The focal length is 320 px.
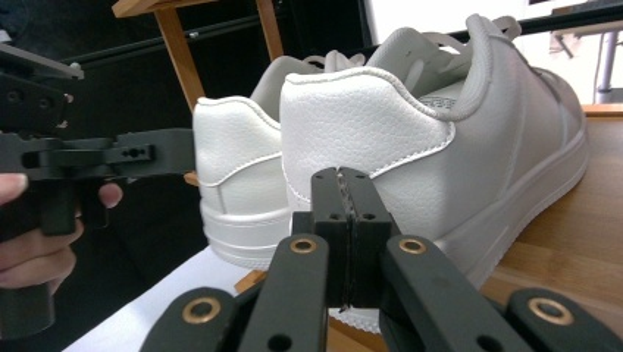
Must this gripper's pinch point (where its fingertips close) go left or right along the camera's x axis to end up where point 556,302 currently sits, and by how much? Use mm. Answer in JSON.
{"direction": "right", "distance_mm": 34}

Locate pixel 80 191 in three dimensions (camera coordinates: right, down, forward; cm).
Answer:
(-13.5, 0.9, 18.6)

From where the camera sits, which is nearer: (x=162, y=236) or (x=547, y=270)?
(x=547, y=270)

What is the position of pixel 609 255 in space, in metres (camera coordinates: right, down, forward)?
(0.139, 0.038, 0.148)

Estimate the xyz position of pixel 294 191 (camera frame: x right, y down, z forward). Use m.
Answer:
(-0.007, 0.007, 0.136)

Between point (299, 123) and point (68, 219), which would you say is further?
point (68, 219)

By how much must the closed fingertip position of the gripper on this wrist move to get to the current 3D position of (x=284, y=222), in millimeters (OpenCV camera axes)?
(-22, 17, 52)

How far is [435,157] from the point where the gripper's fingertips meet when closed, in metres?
0.042

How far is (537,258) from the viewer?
156 millimetres

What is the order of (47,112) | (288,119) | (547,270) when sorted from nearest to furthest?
(288,119), (547,270), (47,112)

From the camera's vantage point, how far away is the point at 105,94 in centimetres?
104.2

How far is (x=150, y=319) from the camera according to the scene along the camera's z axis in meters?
0.451

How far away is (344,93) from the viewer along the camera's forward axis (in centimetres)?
10.2

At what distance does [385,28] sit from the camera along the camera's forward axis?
50.24 inches

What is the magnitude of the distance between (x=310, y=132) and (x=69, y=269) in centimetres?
18.7

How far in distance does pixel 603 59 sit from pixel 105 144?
6.028 ft

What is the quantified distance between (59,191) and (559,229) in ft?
0.876

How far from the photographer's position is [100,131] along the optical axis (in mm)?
1056

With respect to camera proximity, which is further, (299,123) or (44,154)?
(44,154)

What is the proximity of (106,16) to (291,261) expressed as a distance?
122.8 cm

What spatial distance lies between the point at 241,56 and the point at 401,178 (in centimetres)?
132.9

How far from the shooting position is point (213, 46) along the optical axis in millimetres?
1212

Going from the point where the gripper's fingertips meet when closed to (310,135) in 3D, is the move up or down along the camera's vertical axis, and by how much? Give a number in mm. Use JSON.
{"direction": "up", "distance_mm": 21}

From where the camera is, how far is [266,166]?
16.2cm

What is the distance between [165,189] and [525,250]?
1.258m

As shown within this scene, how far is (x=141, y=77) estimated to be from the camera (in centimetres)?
110.4

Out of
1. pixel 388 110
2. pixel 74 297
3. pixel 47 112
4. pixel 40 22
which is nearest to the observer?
pixel 388 110
